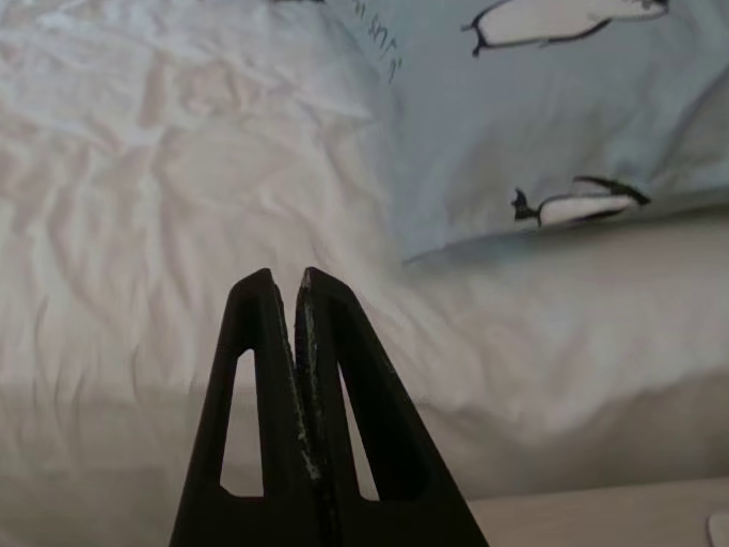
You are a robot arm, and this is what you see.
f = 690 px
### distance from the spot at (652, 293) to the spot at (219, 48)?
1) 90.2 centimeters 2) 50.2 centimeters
2

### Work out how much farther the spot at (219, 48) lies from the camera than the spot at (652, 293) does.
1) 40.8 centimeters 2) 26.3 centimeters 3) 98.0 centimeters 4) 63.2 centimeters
2

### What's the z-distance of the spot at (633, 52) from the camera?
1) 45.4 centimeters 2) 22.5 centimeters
1

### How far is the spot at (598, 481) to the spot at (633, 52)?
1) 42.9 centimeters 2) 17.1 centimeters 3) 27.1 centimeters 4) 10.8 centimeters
3

